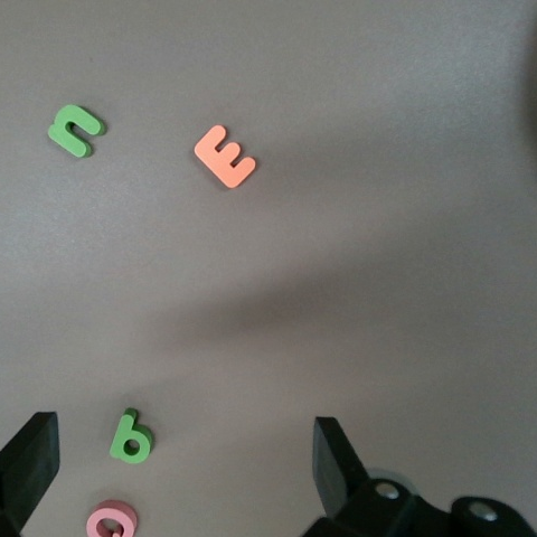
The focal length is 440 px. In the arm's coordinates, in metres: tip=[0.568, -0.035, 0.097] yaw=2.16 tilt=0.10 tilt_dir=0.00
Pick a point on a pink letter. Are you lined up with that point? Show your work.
Pink letter: at (112, 521)
Spot straight below the gripper: (206, 346)
Gap right in the picture ≈ -0.067 m
Gap up in the picture ≈ -0.127 m
Picture right, in the arm's axes = (cos(yaw), sin(yaw)) = (cos(2.16), sin(2.16)) = (-0.556, 0.831)
Picture up, in the arm's axes = (-sin(yaw), cos(yaw)) = (-0.831, -0.556)
Move = gap right × picture right + gap up × picture up = -0.067 × (-0.556, 0.831) + (-0.127) × (-0.831, -0.556) = (0.143, 0.015) m
Target = tip + move = (0.568, -0.035) + (0.143, 0.015) = (0.711, -0.020) m
Length of the move = √(0.143² + 0.015²) = 0.144 m
Lined up (within 0.02 m)? 0.144 ≥ 0.02, so no
